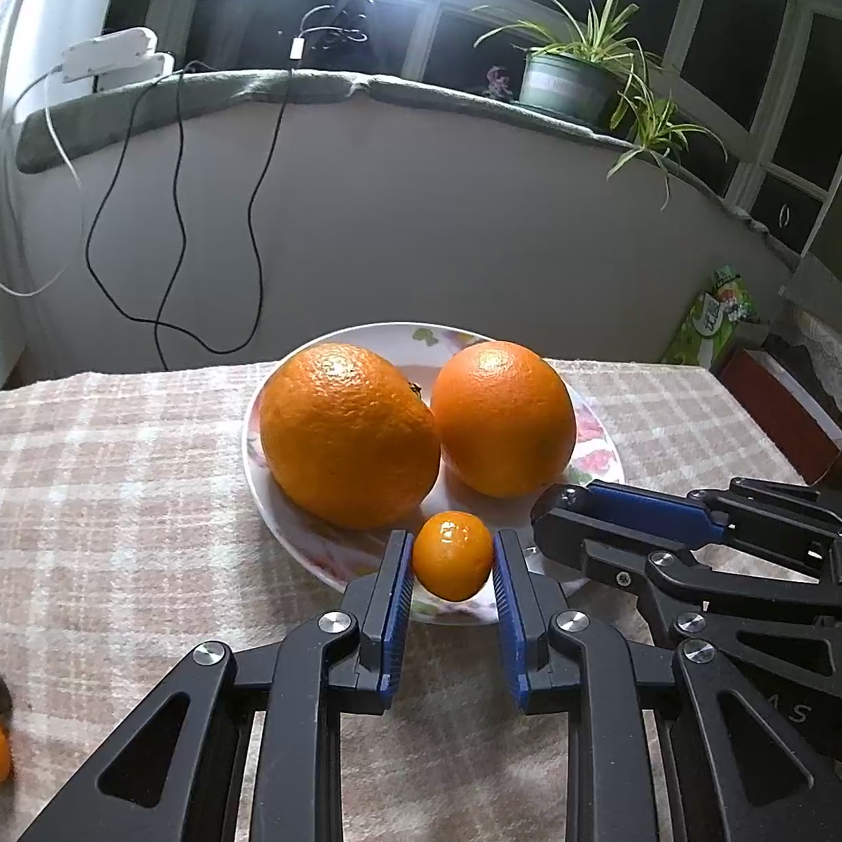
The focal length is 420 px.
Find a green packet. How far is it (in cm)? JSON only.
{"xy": [724, 306], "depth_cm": 67.2}
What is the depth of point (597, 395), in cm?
30.7
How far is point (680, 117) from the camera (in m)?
1.095
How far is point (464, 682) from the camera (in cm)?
14.1
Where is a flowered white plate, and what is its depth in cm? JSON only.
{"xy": [338, 555], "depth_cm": 14.0}
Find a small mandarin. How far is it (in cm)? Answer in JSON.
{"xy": [452, 552], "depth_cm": 11.0}
